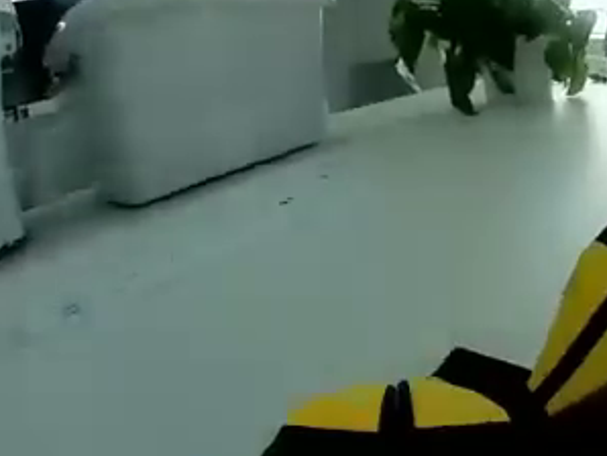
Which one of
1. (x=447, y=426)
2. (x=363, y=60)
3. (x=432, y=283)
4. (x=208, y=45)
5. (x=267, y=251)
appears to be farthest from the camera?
(x=363, y=60)

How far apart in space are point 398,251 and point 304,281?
5.2cm

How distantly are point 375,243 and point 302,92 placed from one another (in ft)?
1.316

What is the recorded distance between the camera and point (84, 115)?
0.469m

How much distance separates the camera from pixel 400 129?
0.647 meters

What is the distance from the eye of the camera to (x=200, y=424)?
0.131m

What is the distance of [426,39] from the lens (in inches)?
27.52

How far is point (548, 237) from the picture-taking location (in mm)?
193

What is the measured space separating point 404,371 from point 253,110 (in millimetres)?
461

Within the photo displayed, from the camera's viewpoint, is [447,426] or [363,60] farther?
[363,60]

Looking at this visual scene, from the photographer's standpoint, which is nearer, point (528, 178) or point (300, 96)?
point (528, 178)

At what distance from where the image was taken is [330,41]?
2879 mm

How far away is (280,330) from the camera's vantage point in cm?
17.8

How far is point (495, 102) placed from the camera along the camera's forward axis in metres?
0.701

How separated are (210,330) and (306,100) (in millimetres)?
471

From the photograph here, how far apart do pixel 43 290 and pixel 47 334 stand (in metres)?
0.085

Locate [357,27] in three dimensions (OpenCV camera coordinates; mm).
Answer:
(327, -1347, 2666)

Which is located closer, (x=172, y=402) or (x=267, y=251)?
(x=172, y=402)

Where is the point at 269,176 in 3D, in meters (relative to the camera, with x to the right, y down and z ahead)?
(-0.039, -0.058, 0.490)

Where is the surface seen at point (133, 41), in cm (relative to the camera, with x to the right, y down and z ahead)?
(-19.1, -18.7, 40.4)

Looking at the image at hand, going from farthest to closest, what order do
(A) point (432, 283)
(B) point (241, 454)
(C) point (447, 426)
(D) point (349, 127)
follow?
(D) point (349, 127), (A) point (432, 283), (B) point (241, 454), (C) point (447, 426)

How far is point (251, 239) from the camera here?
11.67 inches

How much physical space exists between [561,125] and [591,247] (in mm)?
427
